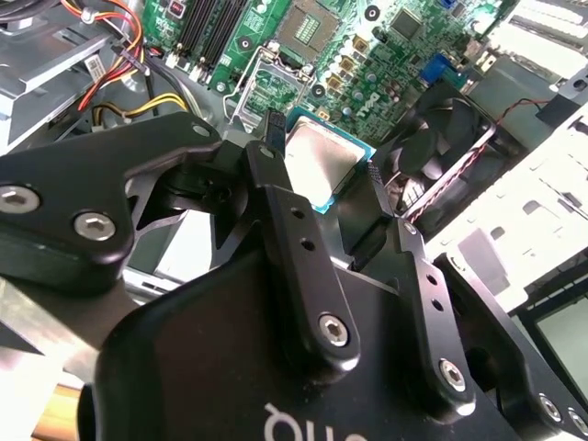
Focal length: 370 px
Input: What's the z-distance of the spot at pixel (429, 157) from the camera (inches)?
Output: Approximately 9.6 in
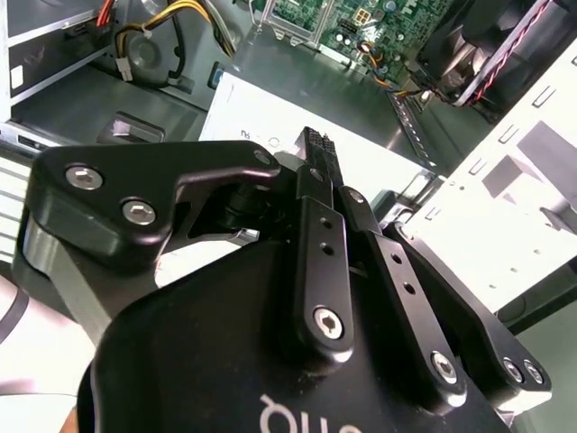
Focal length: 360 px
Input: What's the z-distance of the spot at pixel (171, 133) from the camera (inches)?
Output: Approximately 12.1 in
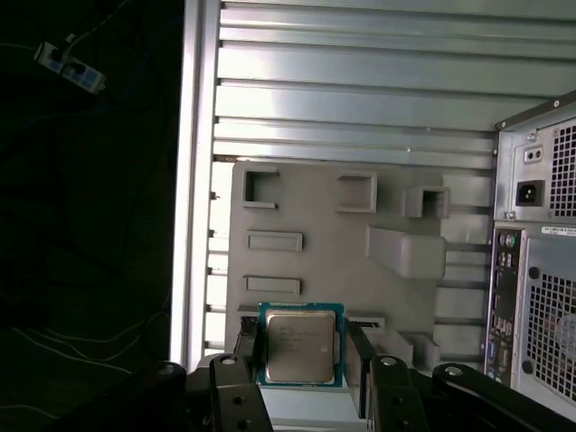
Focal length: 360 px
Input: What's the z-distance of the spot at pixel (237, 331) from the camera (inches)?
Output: Approximately 14.6 in
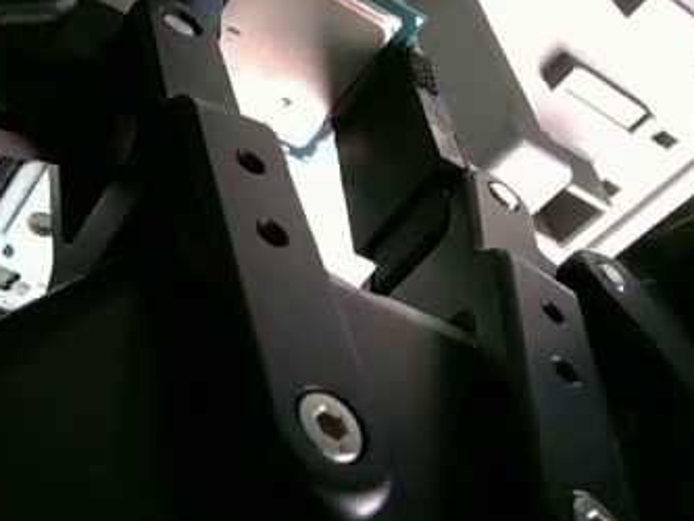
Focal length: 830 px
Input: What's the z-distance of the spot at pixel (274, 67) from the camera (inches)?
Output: Approximately 5.9 in
